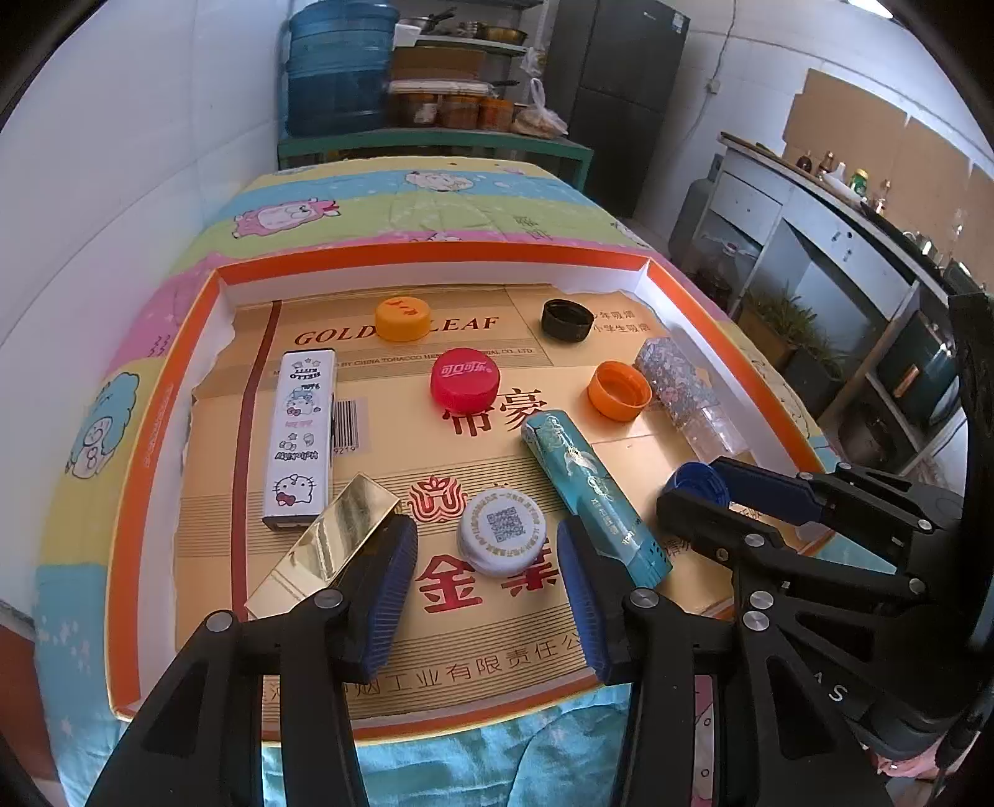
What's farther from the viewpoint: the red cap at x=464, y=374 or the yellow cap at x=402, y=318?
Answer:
The yellow cap.
